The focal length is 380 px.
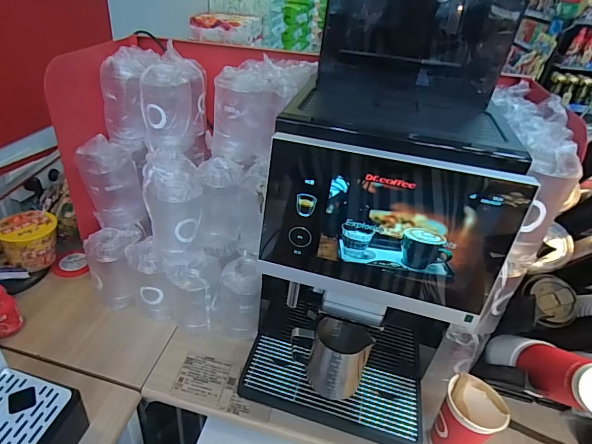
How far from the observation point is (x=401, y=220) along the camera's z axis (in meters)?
0.423

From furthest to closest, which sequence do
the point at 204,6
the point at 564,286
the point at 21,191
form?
the point at 204,6 → the point at 21,191 → the point at 564,286

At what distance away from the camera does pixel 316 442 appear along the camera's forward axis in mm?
673

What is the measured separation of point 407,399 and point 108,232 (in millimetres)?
671

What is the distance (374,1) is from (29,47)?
109.0cm

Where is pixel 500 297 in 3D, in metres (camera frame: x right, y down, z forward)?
(0.321, 0.120, 0.637)

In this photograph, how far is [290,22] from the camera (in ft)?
8.304

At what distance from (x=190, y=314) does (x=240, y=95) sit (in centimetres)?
46.8

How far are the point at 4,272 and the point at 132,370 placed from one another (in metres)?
0.383

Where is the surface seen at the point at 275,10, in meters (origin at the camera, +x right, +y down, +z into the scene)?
(-0.117, -1.161, 2.090)

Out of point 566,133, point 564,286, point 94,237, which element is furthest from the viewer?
point 94,237

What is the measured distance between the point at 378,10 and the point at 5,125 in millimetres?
1220

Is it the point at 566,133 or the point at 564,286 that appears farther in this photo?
the point at 564,286

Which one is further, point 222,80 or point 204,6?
point 204,6

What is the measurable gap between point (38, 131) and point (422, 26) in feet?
4.239

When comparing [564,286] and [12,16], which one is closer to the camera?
[564,286]

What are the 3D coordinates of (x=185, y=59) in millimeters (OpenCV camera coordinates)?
(-250, -363, 834)

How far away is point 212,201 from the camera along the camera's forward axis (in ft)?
2.496

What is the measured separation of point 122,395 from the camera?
66.2cm

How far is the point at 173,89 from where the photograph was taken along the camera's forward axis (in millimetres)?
770

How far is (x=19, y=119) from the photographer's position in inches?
40.27

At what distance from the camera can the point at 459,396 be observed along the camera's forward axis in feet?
2.159

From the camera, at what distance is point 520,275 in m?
0.625
